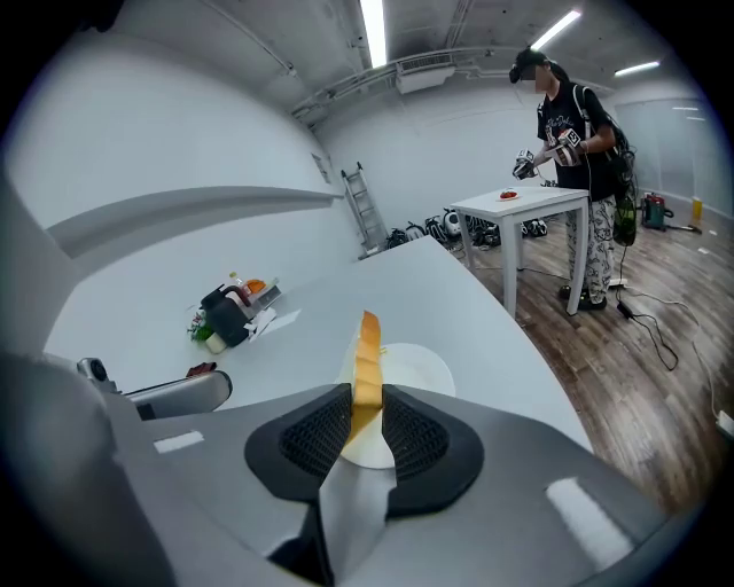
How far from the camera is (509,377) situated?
0.135m

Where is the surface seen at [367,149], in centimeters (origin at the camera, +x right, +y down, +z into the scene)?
(0.0, -258.7, 253.2)

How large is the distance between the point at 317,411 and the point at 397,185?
3387mm

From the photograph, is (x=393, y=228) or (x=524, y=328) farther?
(x=393, y=228)

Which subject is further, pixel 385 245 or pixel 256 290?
pixel 385 245

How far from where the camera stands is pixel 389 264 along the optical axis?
58.4 centimetres

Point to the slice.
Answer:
(367,350)

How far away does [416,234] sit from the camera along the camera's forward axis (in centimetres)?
261.3

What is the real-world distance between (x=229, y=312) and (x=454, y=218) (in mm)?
2939

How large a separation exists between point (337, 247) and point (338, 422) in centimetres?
231.2

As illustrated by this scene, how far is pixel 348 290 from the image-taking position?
532 mm

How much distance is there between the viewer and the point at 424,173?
8.404 ft

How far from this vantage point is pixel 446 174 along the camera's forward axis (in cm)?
249.6

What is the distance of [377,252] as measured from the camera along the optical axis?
246.7cm

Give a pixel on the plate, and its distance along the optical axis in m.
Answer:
(422, 373), 0.185 m

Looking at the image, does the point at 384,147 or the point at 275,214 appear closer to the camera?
the point at 275,214

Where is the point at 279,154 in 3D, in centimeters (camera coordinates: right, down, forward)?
(-86.0, -138.0, 130.1)

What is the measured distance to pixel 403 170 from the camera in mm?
2605

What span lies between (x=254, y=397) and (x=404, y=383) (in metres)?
0.292
